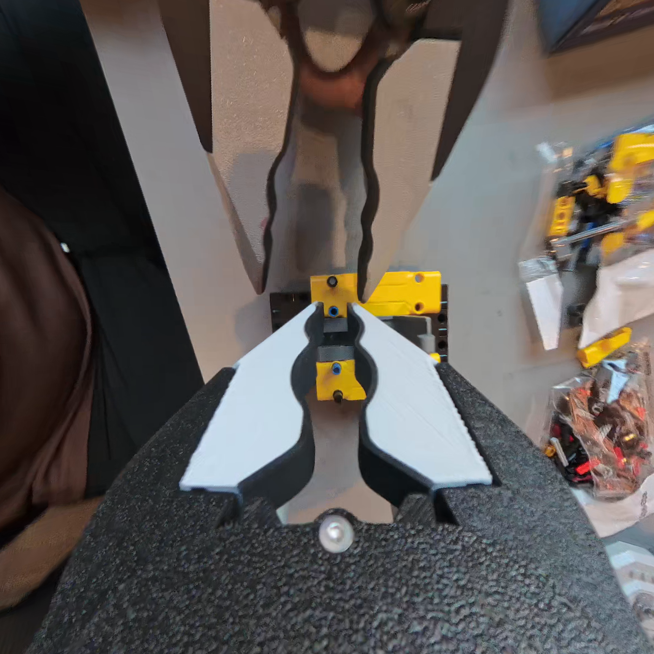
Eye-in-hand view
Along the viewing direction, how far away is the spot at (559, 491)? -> 59 mm.
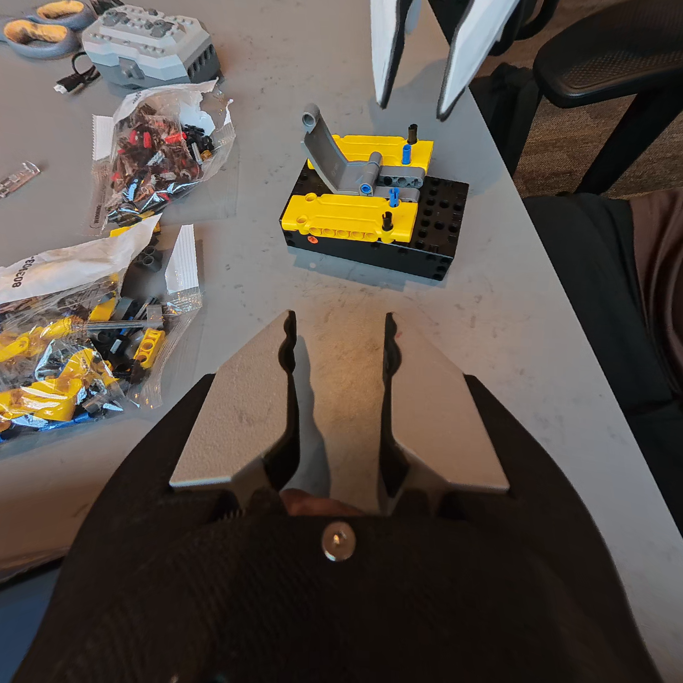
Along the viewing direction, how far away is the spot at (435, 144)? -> 221 mm.
